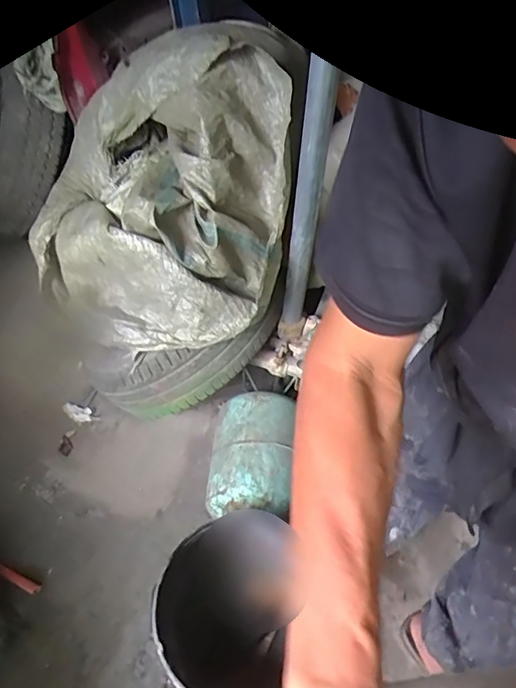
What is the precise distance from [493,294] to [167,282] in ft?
2.48

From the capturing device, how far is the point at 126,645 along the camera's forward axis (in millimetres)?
1069

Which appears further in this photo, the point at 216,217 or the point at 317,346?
the point at 216,217

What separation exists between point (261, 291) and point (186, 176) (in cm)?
25.3

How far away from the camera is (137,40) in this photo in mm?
1156

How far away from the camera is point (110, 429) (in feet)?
4.42

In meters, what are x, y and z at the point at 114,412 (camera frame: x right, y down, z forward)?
(-0.399, 0.191, 1.369)

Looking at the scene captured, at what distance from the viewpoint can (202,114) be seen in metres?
0.86

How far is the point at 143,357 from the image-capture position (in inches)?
41.68

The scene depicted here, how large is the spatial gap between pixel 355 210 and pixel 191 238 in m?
0.68

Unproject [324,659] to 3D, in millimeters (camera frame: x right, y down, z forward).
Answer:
(38, 182, 285)

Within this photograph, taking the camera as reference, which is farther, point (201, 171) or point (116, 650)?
point (116, 650)

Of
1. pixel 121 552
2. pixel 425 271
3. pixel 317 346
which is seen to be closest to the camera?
pixel 425 271

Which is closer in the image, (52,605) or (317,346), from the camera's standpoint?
(317,346)

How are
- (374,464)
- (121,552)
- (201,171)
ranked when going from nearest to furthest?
(374,464) < (201,171) < (121,552)

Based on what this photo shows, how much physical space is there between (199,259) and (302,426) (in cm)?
64.1

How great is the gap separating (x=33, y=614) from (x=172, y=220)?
2.948 feet

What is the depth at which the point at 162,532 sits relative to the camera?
1217mm

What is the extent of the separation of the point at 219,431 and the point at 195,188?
56.5cm

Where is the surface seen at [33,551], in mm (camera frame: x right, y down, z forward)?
(-527, 488, 1159)

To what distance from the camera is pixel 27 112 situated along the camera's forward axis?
116.4cm

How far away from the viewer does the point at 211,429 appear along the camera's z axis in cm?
140.9

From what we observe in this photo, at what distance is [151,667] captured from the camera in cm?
104.2
